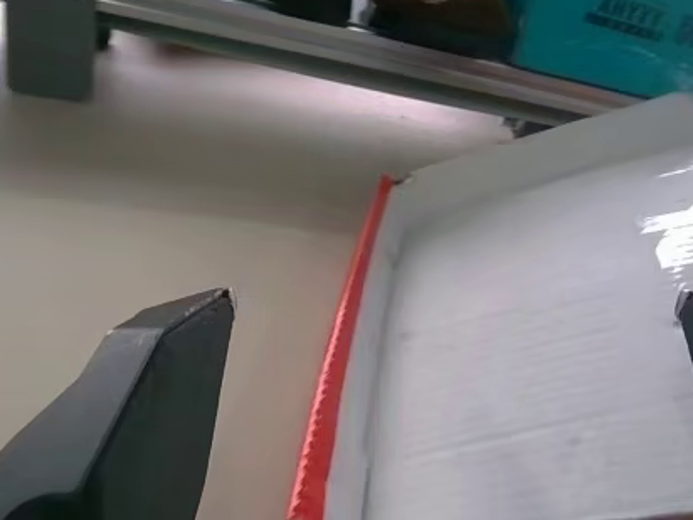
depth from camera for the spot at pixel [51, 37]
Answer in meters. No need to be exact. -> 0.34 meters
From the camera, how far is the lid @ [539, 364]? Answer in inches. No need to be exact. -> 8 inches
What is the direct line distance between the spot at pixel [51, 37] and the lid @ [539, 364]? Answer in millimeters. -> 283 millimeters
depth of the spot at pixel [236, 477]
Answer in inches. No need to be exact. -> 7 inches
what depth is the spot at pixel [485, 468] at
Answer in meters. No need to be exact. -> 0.17 meters
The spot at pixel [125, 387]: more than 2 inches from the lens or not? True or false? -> True
